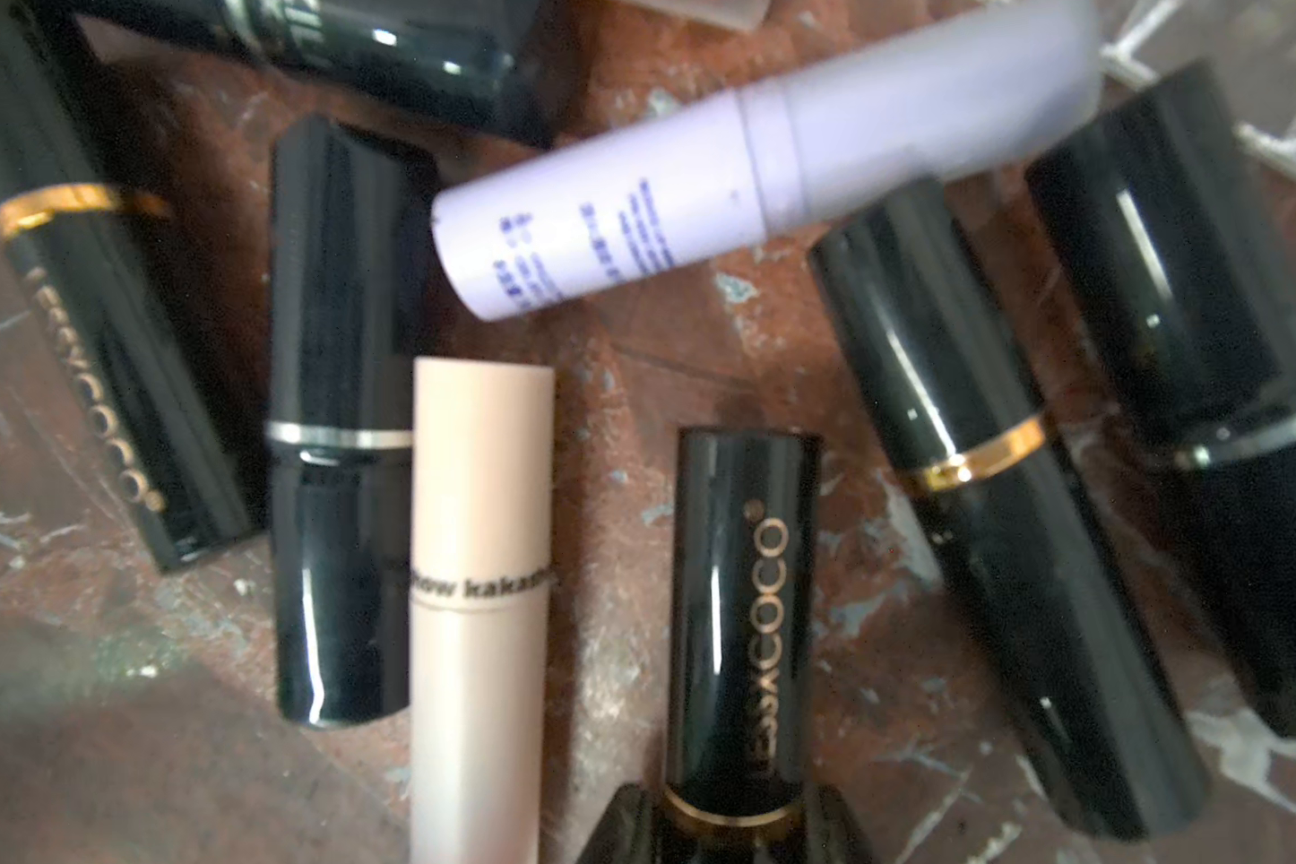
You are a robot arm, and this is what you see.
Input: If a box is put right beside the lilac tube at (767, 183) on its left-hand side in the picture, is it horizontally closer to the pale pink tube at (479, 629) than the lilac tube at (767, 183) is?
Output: yes
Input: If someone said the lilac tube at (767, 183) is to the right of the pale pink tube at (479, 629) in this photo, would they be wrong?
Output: no
